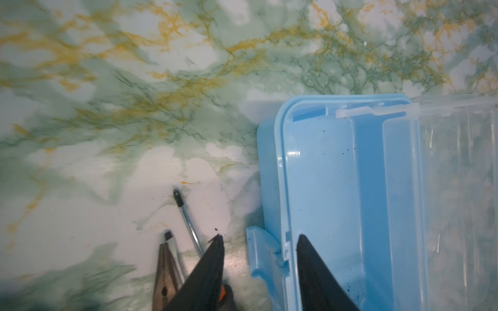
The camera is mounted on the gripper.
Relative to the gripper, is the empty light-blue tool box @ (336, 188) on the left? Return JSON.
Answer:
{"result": false}
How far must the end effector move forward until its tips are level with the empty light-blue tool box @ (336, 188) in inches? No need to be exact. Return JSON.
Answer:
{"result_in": 5}
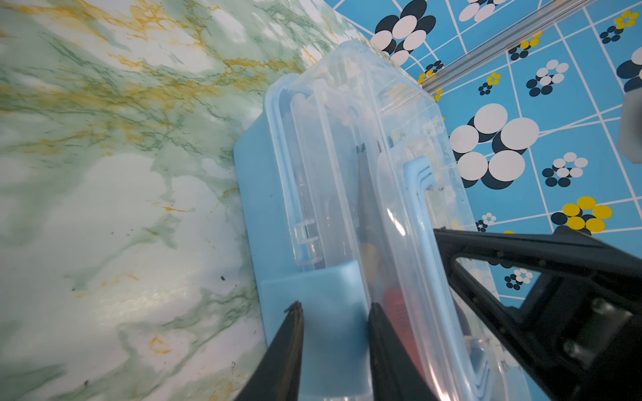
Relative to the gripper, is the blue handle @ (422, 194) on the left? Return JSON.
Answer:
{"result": false}
